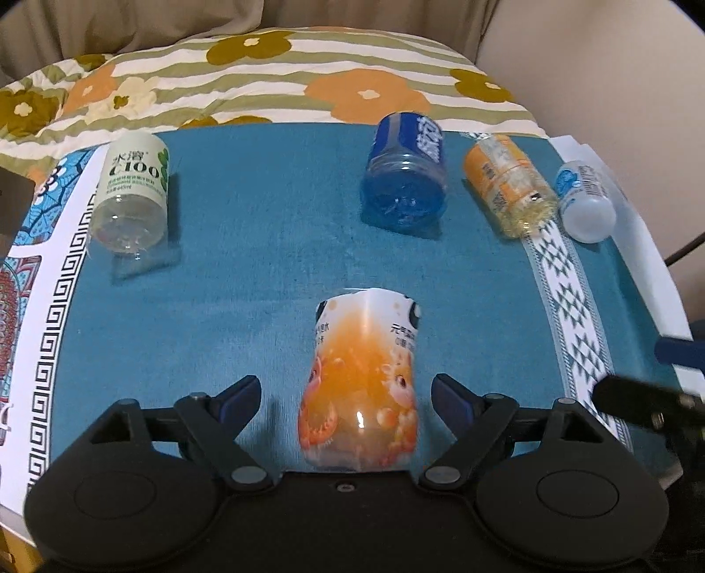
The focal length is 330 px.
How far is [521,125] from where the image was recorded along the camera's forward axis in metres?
0.623

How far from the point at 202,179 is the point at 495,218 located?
0.269 metres

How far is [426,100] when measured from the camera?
67.5 centimetres

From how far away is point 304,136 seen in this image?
298mm

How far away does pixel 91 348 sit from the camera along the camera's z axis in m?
0.186

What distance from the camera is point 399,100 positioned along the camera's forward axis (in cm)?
66.1

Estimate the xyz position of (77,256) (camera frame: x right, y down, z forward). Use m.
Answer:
(-0.237, -0.043, 0.215)

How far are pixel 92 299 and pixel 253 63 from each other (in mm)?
818

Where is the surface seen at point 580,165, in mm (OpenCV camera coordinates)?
(247, -147, 258)

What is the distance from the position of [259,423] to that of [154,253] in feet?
0.503

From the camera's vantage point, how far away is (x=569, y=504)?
0.043 m

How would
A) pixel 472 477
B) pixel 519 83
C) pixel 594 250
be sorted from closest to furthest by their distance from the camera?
pixel 472 477
pixel 594 250
pixel 519 83

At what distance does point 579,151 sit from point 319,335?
437 mm

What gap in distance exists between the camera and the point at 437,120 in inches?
24.97

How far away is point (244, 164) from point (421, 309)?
20.2 cm

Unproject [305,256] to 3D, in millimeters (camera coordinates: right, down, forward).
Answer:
(-30, -35, 235)

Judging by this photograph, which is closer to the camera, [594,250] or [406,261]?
[406,261]

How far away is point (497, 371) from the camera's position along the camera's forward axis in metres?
0.211

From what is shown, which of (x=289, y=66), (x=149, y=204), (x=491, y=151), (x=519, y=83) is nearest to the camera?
(x=149, y=204)

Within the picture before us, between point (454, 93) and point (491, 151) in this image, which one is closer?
point (491, 151)

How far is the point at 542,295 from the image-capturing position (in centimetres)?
24.3

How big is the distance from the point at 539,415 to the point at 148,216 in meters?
0.249

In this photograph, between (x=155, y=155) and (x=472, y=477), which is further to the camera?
(x=155, y=155)
